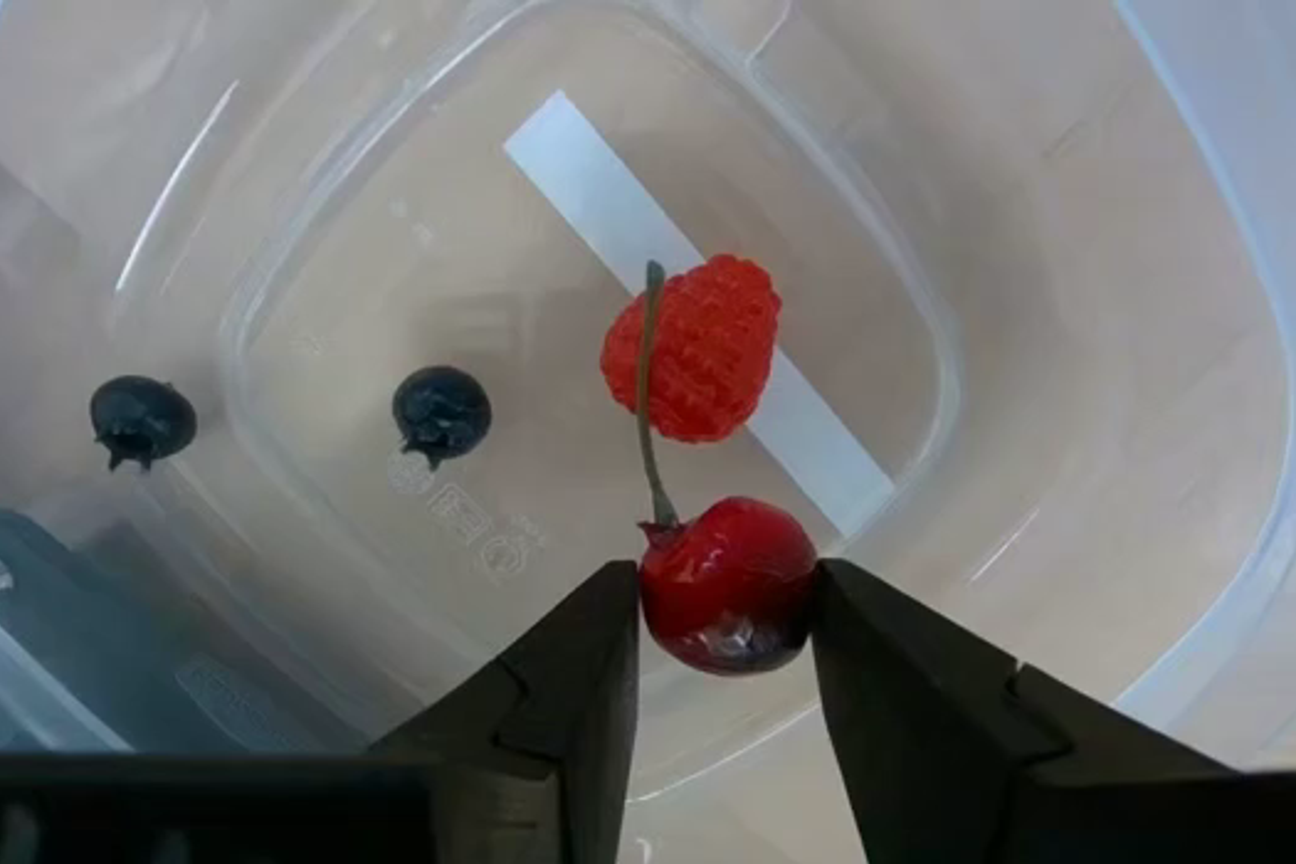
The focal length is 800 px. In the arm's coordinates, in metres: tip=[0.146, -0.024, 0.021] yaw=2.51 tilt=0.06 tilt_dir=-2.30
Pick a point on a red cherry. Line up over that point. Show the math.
Red cherry: pixel (729, 573)
Where the gripper would land: (705, 592)
Error right in the picture ≈ 0.001 m
Error up in the picture ≈ 0.008 m
Picture right, in the arm's axes = (cos(yaw), sin(yaw)) = (cos(2.51), sin(2.51)) = (-0.807, 0.590)
Picture up, in the arm's axes = (-sin(yaw), cos(yaw)) = (-0.590, -0.807)
Move = error right × picture right + error up × picture up = 0.001 × (-0.807, 0.590) + 0.008 × (-0.590, -0.807) = (-0.006, -0.006) m
Goal = tip + move = (0.146, -0.024) + (-0.006, -0.006) = (0.140, -0.030) m
Distance to move = √((-0.006)² + (-0.006)²) = 0.008 m
Lined up to begin with (within 0.02 m)? 0.008 < 0.02, so yes
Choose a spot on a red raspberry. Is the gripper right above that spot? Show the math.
Red raspberry: pixel (692, 346)
Where the gripper would land: (705, 592)
Error right in the picture ≈ -0.002 m
Error up in the picture ≈ 0.031 m
Picture right, in the arm's axes = (cos(yaw), sin(yaw)) = (cos(2.51), sin(2.51)) = (-0.807, 0.590)
Picture up, in the arm's axes = (-sin(yaw), cos(yaw)) = (-0.590, -0.807)
Move = error right × picture right + error up × picture up = -0.002 × (-0.807, 0.590) + 0.031 × (-0.590, -0.807) = (-0.017, -0.026) m
Goal = tip + move = (0.146, -0.024) + (-0.017, -0.026) = (0.129, -0.050) m
Distance to move = √((-0.017)² + (-0.026)²) = 0.031 m
Lined up (within 0.02 m)? 0.031 ≥ 0.02, so no
